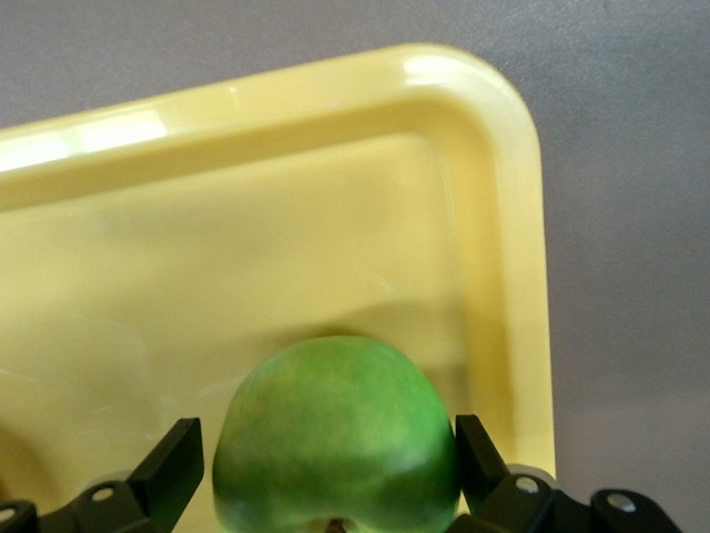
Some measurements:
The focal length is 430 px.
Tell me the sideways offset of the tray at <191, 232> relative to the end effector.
2.0 in to the left.
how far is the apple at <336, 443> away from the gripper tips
1.9 in in a straight line.
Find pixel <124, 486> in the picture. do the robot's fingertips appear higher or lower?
The robot's fingertips are higher in the picture.
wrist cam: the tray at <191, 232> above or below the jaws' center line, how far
Looks like 2.9 in up.
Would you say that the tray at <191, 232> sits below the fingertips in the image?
No.
